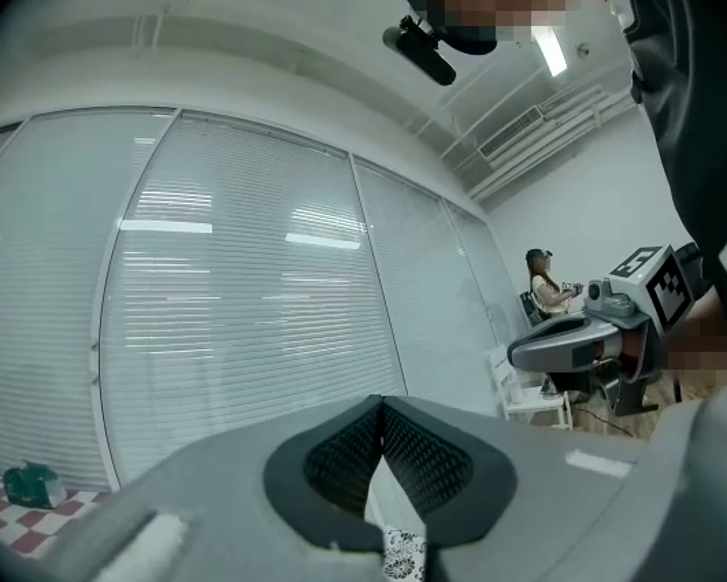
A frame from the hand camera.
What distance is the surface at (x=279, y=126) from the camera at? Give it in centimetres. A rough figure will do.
The camera is 106 centimetres from the surface at (x=279, y=126).
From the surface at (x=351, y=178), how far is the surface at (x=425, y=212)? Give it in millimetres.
Roughly 695 millimetres.
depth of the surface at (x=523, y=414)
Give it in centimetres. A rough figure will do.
132 centimetres or so.
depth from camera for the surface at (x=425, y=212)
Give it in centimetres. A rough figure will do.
161 centimetres or so.
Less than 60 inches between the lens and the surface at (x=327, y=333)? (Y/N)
Y.
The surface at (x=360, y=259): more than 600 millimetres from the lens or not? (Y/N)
Y.
